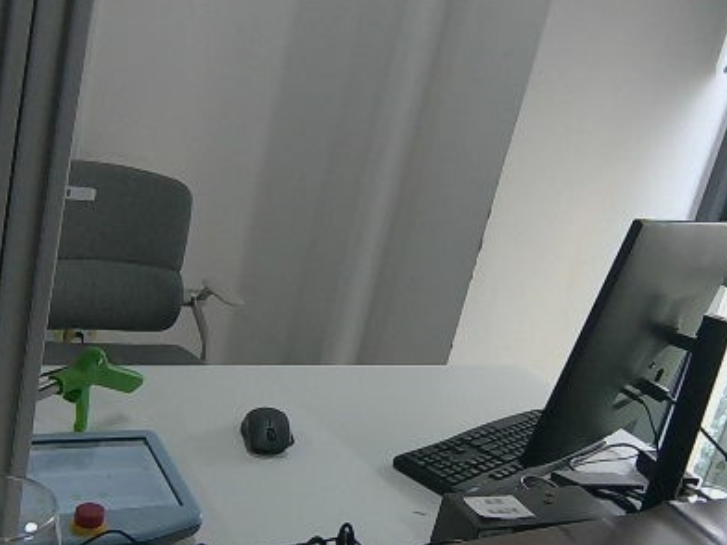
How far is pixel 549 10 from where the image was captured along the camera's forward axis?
2.29 meters

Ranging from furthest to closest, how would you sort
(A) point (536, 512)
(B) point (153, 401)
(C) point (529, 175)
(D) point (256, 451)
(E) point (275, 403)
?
(C) point (529, 175) > (E) point (275, 403) > (B) point (153, 401) > (D) point (256, 451) > (A) point (536, 512)

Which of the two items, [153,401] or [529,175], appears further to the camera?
[529,175]

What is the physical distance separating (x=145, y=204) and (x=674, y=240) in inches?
68.08

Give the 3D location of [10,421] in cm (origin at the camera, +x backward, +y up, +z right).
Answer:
(-55.7, -9.5, -22.3)

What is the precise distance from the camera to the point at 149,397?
1297 millimetres

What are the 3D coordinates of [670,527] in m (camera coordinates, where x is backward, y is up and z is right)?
(-1.005, -0.309, 0.372)

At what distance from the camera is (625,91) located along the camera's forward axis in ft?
8.34

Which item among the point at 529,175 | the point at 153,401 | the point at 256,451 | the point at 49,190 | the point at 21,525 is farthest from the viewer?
the point at 529,175

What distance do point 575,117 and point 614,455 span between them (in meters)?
1.28

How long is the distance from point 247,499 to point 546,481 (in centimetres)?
41.9

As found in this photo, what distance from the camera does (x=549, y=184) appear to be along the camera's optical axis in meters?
2.51

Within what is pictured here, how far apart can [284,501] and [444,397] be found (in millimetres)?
560

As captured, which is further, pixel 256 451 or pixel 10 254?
pixel 256 451

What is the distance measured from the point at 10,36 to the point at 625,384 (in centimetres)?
88.7

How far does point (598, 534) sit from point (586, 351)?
8.30 inches

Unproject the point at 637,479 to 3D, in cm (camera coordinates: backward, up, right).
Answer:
(-135.1, -33.4, 44.2)

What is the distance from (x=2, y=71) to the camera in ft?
1.64

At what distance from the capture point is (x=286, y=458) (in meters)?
1.20

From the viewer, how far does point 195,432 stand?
1.22m

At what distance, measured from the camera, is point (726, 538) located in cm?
101.0

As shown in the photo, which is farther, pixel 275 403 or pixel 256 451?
pixel 275 403

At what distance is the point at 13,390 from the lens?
21.71 inches
